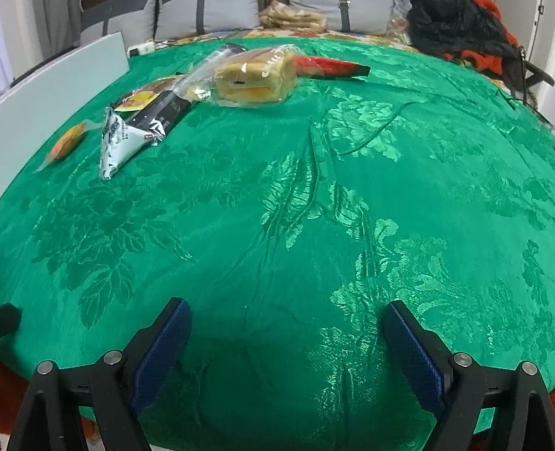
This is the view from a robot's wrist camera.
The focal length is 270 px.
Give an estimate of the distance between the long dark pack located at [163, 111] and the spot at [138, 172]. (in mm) They're about 81 mm apart.
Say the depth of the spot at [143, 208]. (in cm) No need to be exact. It's about 17 cm away.
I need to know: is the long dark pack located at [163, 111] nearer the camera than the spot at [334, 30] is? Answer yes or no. yes
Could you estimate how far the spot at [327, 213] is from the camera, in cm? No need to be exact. Roughly 16 cm from the viewpoint.
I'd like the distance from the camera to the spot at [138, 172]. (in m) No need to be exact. It's roughly 0.19 m from the lens.
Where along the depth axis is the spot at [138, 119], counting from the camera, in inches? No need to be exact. Depth: 9 in.
